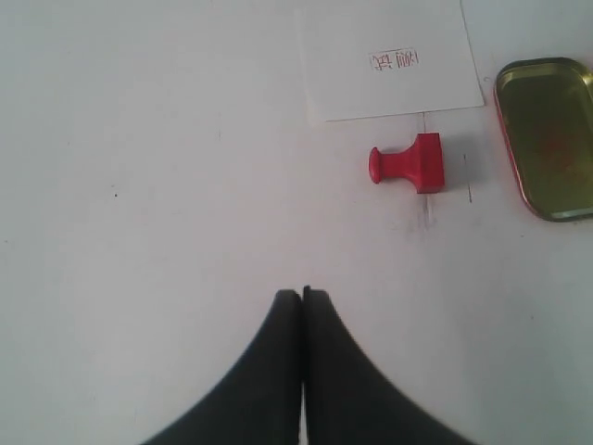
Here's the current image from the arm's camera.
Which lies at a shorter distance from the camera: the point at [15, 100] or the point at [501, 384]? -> The point at [501, 384].
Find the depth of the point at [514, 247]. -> 341 millimetres.
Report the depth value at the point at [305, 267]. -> 333 millimetres.
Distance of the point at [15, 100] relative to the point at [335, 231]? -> 271 millimetres.
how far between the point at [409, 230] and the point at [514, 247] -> 78 millimetres.
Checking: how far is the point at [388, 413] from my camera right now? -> 66 millimetres.
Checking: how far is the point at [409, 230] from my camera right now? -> 342 millimetres.
